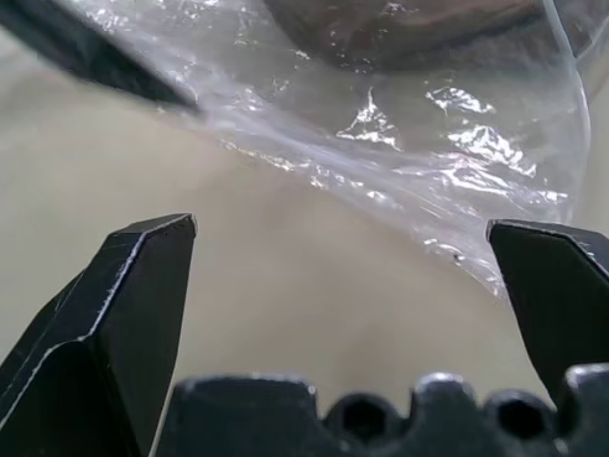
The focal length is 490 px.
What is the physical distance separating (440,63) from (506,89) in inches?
1.20

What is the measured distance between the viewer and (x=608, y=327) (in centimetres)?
6.7

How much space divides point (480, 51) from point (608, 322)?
0.173m

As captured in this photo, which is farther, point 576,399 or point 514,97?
point 514,97

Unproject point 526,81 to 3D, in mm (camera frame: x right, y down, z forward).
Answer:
(94, -62, 203)

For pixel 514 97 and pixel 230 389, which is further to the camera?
pixel 514 97

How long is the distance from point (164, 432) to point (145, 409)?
23mm

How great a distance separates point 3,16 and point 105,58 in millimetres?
29

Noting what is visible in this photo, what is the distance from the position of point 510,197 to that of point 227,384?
146 mm

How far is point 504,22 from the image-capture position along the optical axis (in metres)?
0.214

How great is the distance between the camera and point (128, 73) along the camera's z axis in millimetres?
148

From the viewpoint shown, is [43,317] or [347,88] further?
[347,88]

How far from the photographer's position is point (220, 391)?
53 mm

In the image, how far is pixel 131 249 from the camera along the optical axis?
73 mm

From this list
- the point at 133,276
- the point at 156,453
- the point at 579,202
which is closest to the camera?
the point at 156,453

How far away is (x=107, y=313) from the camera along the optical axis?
0.203ft

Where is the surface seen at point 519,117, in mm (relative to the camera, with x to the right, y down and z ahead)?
(86, -45, 193)

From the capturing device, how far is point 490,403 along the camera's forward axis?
5.3cm

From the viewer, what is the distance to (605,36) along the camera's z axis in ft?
0.705

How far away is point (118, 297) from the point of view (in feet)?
0.212

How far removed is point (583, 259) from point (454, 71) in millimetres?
156

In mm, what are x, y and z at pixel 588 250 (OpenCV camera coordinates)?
(42, 3, 72)

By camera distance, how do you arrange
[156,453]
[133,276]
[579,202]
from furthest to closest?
[579,202], [133,276], [156,453]
